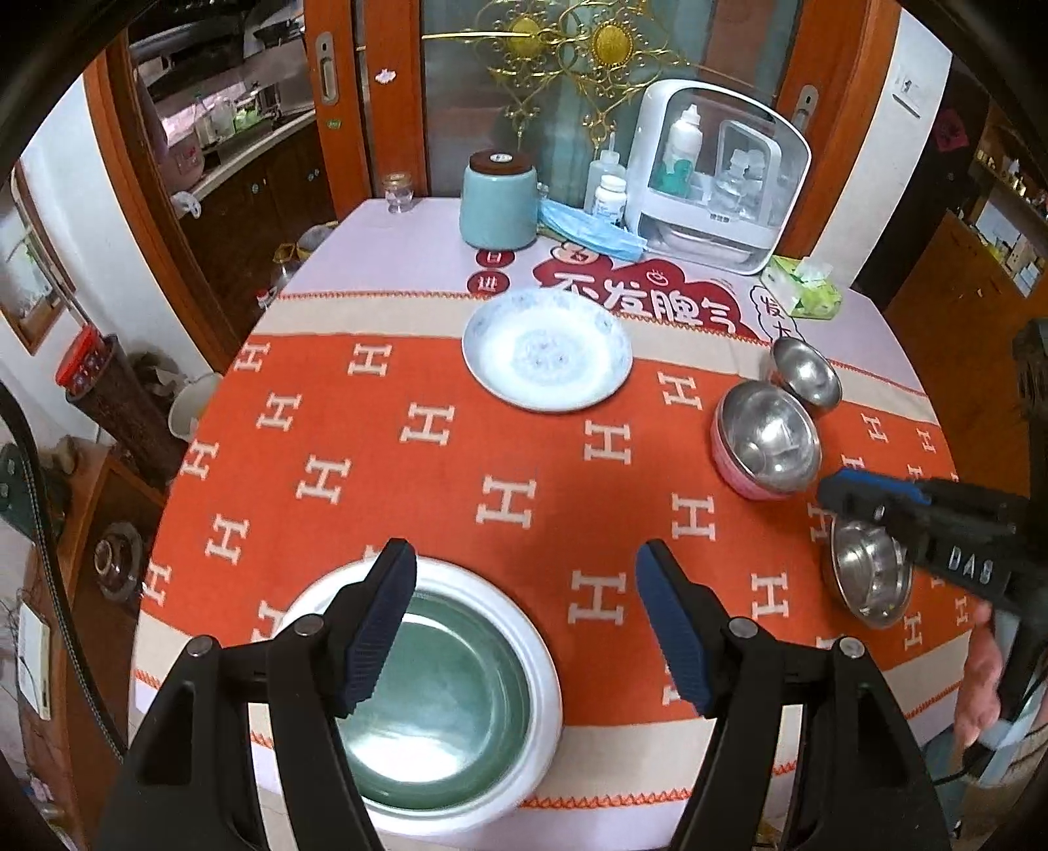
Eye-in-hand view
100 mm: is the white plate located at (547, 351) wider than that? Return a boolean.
True
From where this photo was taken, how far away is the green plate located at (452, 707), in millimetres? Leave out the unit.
250
